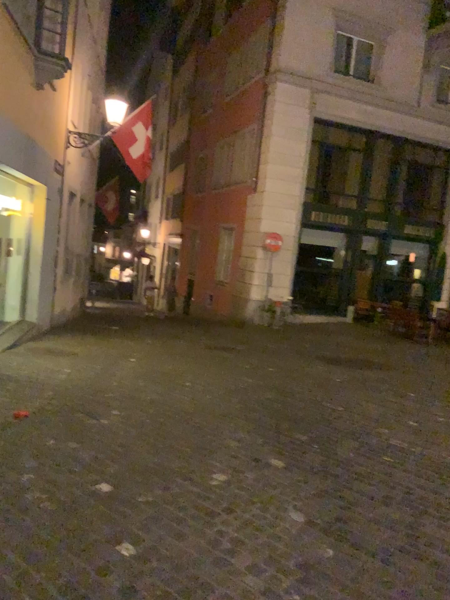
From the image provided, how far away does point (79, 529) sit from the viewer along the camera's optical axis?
264cm

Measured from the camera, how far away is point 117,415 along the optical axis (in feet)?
14.9

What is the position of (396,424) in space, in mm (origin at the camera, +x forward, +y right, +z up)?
(4961, 1703, -1295)

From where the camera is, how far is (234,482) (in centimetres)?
340

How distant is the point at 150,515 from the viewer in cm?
285

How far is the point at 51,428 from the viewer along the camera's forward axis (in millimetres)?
4023

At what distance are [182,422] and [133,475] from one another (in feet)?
4.08

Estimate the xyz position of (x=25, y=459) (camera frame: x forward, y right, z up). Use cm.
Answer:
(343, -136, -114)

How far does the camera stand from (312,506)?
3.16m

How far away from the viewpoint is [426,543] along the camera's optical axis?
9.43ft

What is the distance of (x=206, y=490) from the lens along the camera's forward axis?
10.7ft

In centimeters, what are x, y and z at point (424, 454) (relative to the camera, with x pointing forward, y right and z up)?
(425, 170, -137)

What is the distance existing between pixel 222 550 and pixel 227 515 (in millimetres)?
357

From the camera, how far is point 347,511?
314 cm
